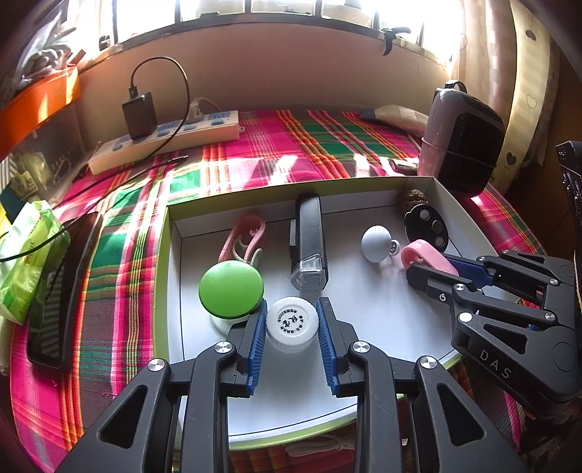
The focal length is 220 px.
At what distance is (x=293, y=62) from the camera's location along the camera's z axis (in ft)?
1.118

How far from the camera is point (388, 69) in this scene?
367mm

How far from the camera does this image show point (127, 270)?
5.65 inches

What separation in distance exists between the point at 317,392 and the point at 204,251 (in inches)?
4.77

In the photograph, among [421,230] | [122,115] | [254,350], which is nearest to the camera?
[254,350]

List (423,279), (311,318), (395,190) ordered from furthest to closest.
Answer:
(395,190)
(423,279)
(311,318)

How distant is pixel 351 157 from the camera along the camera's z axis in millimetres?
269

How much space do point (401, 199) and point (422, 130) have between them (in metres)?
0.287

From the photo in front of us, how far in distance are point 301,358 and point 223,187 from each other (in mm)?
170

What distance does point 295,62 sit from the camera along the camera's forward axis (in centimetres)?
34.1

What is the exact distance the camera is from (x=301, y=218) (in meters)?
0.149

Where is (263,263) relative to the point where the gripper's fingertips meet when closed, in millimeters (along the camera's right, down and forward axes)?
(-19, -23, 24)

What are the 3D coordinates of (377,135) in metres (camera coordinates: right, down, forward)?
(0.152, -0.196, 0.339)

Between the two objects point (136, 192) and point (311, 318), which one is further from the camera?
point (136, 192)

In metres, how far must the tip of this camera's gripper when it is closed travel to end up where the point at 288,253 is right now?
0.043

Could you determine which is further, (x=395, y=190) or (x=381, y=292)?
(x=395, y=190)

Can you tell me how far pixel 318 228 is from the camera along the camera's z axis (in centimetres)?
14.1

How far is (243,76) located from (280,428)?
20.14 inches

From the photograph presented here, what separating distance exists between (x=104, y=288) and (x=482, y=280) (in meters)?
0.279

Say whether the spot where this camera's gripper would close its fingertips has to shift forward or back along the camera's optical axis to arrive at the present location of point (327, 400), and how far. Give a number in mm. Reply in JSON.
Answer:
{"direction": "back", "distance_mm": 30}

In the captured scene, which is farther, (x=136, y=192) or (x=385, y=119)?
(x=385, y=119)

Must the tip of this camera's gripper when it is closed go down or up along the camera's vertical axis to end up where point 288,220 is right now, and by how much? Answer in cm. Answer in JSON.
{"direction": "up", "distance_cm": 5.6}

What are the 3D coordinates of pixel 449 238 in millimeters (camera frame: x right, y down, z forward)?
(157, -9, 182)

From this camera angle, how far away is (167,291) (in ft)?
0.373

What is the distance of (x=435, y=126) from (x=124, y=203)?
13.76 inches

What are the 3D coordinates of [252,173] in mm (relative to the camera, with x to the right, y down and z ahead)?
(-40, -78, 227)

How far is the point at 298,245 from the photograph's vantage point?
0.449 ft
